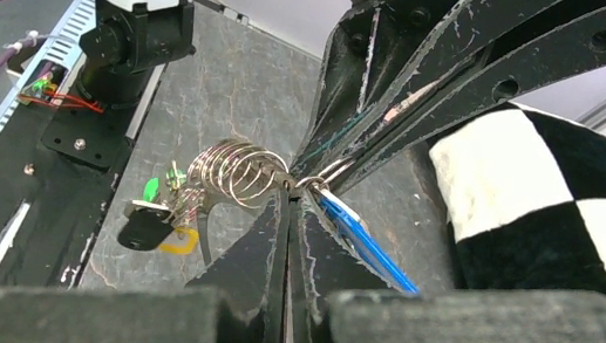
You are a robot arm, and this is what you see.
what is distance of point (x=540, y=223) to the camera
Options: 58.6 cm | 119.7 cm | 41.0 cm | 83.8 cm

58.6 cm

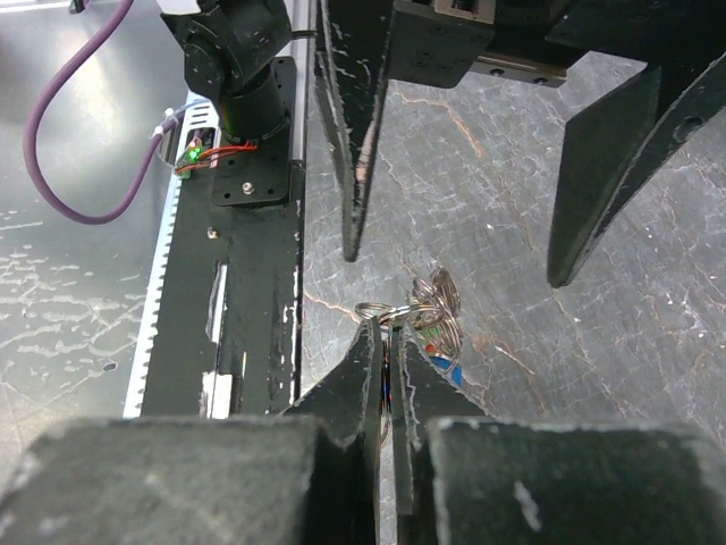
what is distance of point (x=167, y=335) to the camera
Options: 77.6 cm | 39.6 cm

39.6 cm

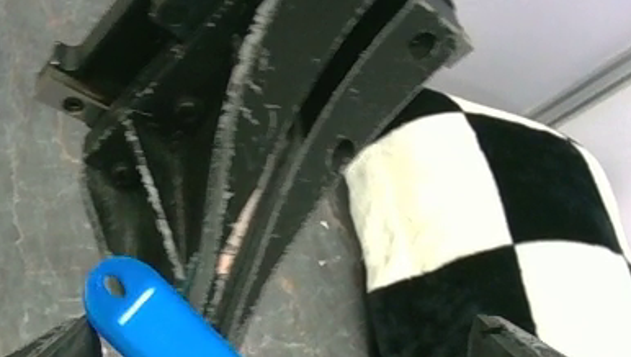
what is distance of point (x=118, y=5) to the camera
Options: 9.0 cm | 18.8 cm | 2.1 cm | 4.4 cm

18.8 cm

